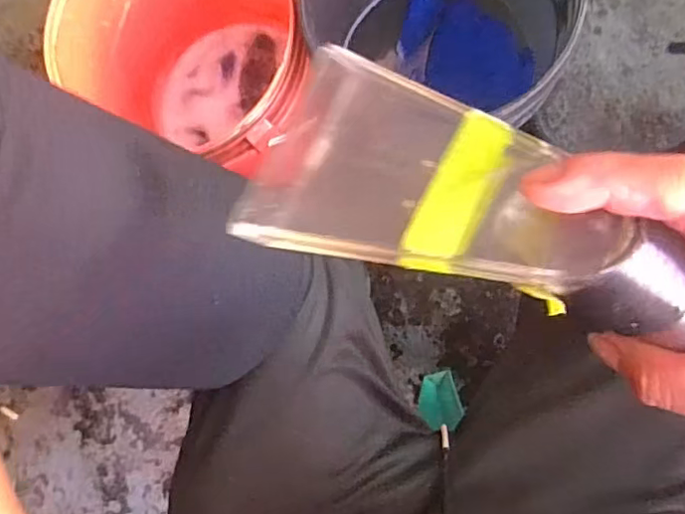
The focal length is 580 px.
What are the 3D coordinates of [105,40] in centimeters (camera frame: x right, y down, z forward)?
(-31.4, -28.9, 78.5)

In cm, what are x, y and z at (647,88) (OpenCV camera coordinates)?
(51.0, -28.0, 95.5)

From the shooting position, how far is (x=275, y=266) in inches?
14.07

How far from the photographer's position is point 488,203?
0.673 ft

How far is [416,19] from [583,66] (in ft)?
1.12

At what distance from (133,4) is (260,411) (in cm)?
63.1

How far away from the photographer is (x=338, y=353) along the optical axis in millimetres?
452

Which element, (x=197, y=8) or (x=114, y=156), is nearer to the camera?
(x=114, y=156)

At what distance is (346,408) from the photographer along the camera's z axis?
0.44 m

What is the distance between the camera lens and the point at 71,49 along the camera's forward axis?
2.402 ft

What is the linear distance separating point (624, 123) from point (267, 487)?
33.22 inches

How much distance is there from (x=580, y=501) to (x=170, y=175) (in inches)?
13.70

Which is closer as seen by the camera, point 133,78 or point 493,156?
point 493,156

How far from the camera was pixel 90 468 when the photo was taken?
41.38 inches

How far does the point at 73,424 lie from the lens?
1062 mm

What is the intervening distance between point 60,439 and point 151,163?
95.0cm

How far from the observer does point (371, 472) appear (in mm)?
444

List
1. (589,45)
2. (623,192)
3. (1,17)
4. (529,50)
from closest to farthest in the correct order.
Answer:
(623,192) < (529,50) < (589,45) < (1,17)

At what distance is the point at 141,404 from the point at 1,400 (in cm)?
26.0

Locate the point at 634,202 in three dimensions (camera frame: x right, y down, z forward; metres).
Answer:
(0.089, -0.017, 0.175)

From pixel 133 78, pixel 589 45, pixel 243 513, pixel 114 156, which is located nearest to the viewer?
pixel 114 156

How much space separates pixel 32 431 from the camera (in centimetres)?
106.8
